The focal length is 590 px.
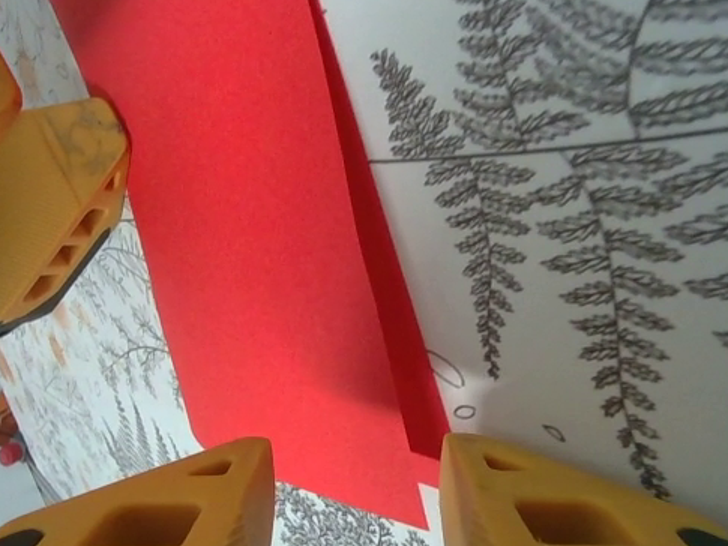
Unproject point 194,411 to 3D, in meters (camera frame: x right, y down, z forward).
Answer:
(-0.053, 0.043, 0.185)

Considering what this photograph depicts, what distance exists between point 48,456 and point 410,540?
49.7cm

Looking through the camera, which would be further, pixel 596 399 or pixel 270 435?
pixel 270 435

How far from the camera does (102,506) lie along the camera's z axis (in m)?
0.070

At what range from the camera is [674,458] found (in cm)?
7.2

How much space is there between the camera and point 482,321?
0.282 feet

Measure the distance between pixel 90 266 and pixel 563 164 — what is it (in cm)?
19.2

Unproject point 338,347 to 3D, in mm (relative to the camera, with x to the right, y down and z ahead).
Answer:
(-5, 14, 113)

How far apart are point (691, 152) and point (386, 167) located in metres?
0.042

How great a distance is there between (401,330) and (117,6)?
0.095 metres

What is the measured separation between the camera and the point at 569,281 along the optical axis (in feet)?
0.239

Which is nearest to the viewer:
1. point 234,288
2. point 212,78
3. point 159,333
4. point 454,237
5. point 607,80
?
point 607,80

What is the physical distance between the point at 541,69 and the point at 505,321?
0.113 feet

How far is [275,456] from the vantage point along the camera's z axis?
0.153 metres

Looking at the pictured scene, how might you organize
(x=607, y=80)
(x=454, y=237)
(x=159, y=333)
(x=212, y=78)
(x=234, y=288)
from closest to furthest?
1. (x=607, y=80)
2. (x=454, y=237)
3. (x=212, y=78)
4. (x=234, y=288)
5. (x=159, y=333)

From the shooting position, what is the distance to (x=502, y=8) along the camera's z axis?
6.5 centimetres

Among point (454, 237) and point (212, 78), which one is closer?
point (454, 237)

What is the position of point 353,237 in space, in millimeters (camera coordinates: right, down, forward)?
(-2, -6, 99)

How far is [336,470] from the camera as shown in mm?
131

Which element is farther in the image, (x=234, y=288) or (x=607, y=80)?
(x=234, y=288)

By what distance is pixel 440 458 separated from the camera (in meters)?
0.104

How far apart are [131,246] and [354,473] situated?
0.099m

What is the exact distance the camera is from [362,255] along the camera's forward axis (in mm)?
99
